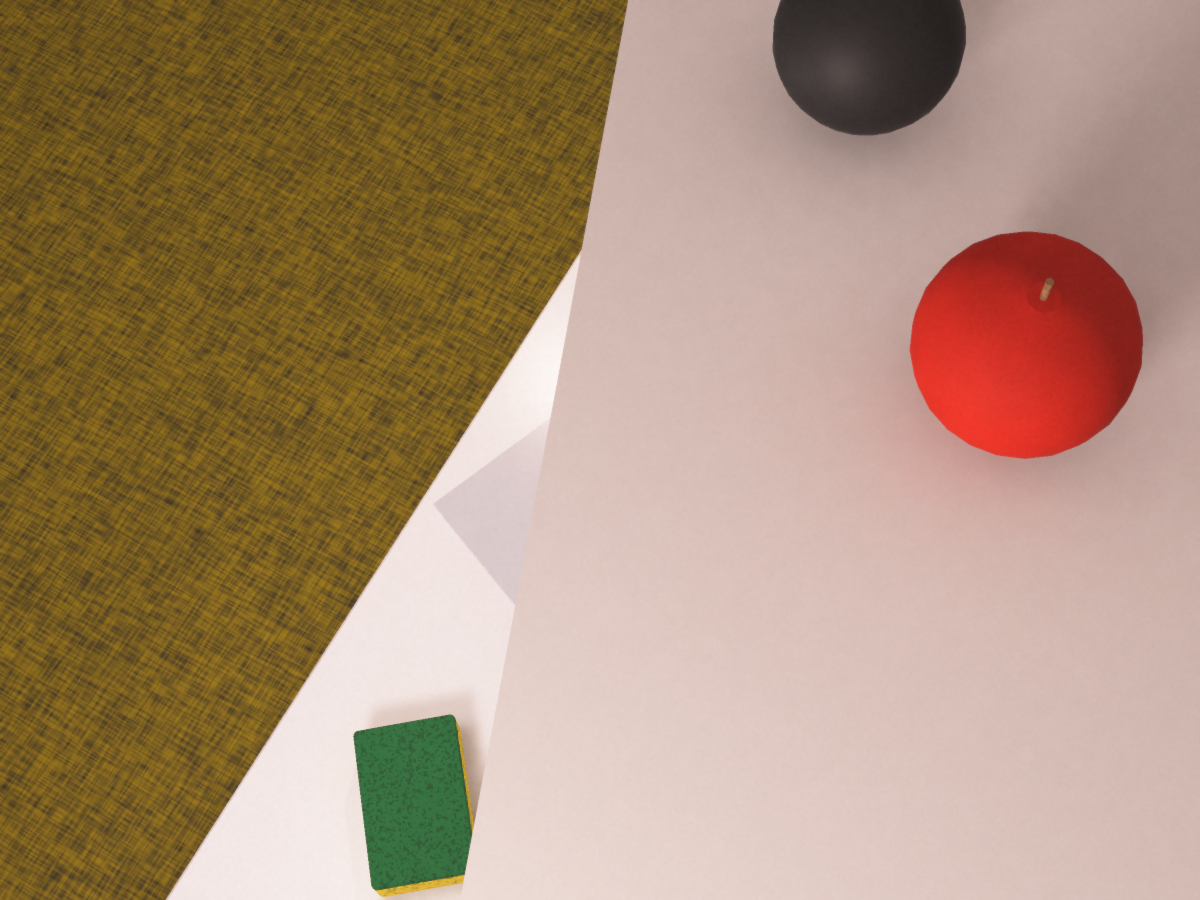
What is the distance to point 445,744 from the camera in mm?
1261

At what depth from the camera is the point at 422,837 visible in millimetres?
1237

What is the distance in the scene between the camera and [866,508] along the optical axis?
0.61 metres

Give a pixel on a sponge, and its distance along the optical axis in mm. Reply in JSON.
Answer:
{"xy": [414, 804], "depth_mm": 1246}

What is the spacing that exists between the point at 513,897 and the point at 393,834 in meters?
0.69

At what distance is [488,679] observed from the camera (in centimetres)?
131.3

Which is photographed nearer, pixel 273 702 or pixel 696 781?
pixel 696 781

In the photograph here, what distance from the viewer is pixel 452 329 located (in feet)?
6.94

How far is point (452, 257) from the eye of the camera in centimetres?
215.0

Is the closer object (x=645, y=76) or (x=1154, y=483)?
(x=1154, y=483)

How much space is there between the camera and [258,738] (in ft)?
6.37

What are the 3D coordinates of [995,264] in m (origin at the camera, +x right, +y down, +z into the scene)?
(0.123, -0.058, 0.573)

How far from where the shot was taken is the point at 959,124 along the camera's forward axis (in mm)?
666

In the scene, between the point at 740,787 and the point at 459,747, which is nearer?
the point at 740,787

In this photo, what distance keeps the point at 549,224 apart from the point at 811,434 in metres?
1.57

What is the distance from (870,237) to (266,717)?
1.42 m

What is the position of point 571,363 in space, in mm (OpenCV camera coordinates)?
(-10, -30, 637)

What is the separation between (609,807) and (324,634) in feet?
4.72
